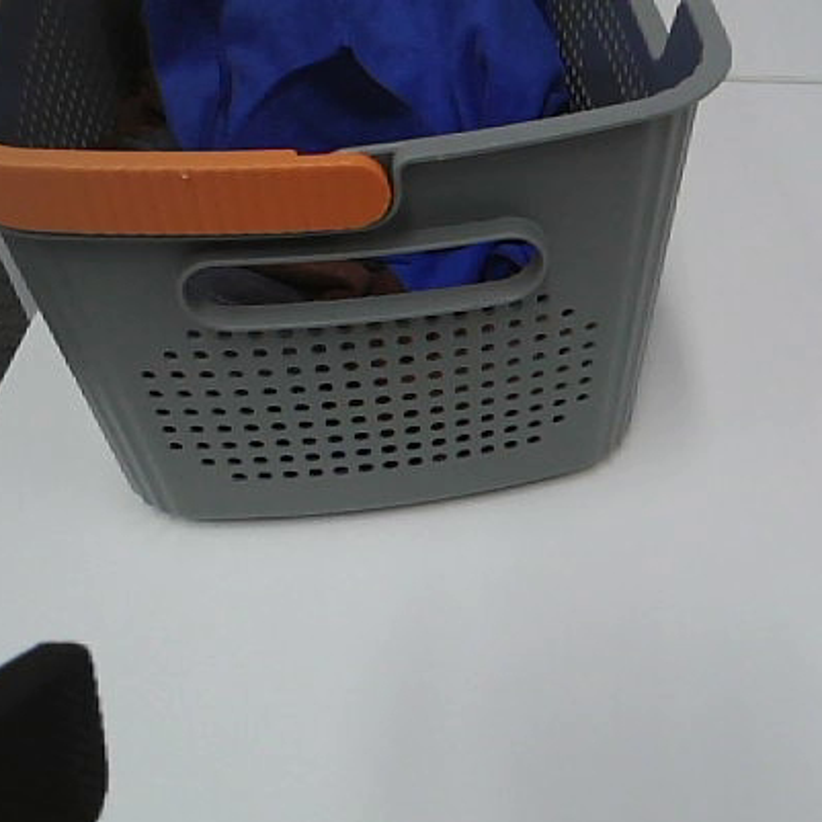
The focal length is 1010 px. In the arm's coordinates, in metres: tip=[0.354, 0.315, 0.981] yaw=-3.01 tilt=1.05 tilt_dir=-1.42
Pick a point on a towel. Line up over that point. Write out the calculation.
Towel: at (367, 72)
Where the gripper would land: below the image
Error right in the image ≈ -0.063 m
Error up in the image ≈ 0.378 m
Image right, in the arm's axes = (cos(yaw), sin(yaw)) = (cos(-3.01), sin(-3.01)) = (-0.991, -0.131)
Image up, in the arm's axes = (-sin(yaw), cos(yaw)) = (0.131, -0.991)
Move = error right × image right + error up × image up = -0.063 × (-0.991, -0.131) + 0.378 × (0.131, -0.991) = (0.112, -0.366) m
New position = tip + move = (0.354, 0.315) + (0.112, -0.366) = (0.466, -0.051) m
Distance to move = √(0.112² + (-0.366)²) = 0.383 m
Already lined up (within 0.02 m)? 0.383 ≥ 0.02, so no
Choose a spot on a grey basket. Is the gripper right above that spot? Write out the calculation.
Grey basket: at (390, 411)
Where the gripper would land: below the image
Error right in the image ≈ -0.045 m
Error up in the image ≈ 0.207 m
Image right, in the arm's axes = (cos(yaw), sin(yaw)) = (cos(-3.01), sin(-3.01)) = (-0.991, -0.131)
Image up, in the arm's axes = (-sin(yaw), cos(yaw)) = (0.131, -0.991)
Move = error right × image right + error up × image up = -0.045 × (-0.991, -0.131) + 0.207 × (0.131, -0.991) = (0.072, -0.199) m
New position = tip + move = (0.354, 0.315) + (0.072, -0.199) = (0.426, 0.116) m
Distance to move = √(0.072² + (-0.199)²) = 0.212 m
Lined up (within 0.02 m)? 0.212 ≥ 0.02, so no
